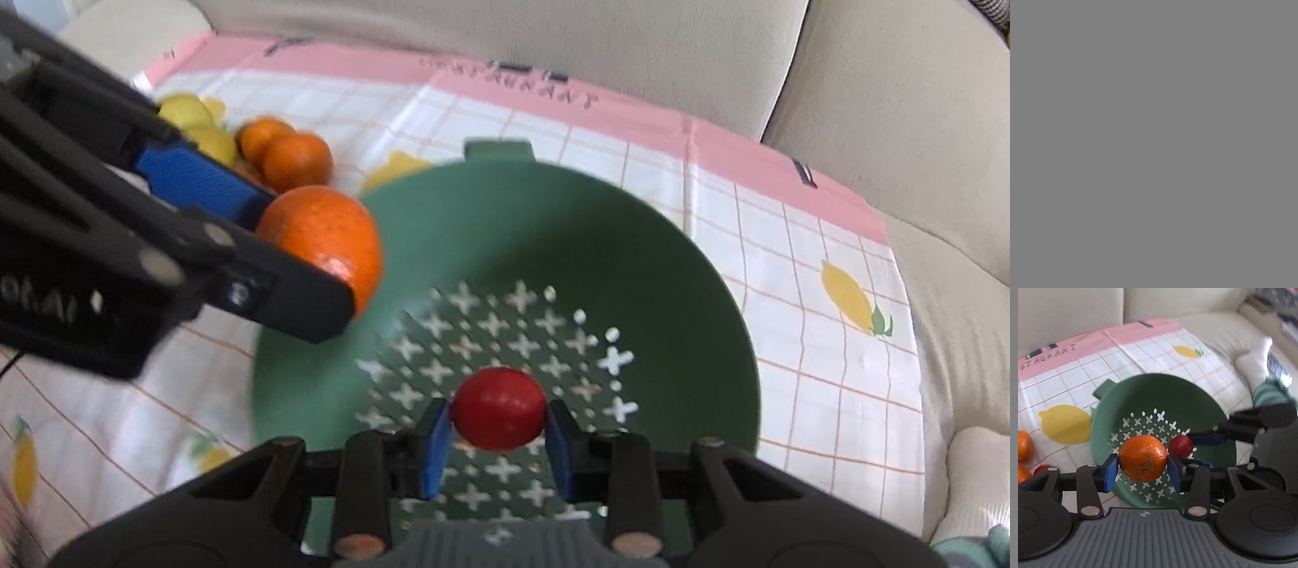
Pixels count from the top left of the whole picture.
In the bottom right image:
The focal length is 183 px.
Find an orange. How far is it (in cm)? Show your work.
Pixel: (1143, 458)
Opposite edges: (1123, 444), (1162, 473)
Span in the image = sqrt((1162 - 1123)**2 + (473 - 444)**2) = 49 px
Physical span ~ 4.1 cm
Depth = focal length * physical span / span in the image = 183 * 4.1 / 49 = 15.3 cm
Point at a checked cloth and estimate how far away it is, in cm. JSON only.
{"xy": [1156, 354], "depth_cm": 41.6}
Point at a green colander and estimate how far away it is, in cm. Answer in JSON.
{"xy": [1207, 408], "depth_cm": 28.2}
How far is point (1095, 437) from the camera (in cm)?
21.2
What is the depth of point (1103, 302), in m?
0.423
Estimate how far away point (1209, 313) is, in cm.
67.3
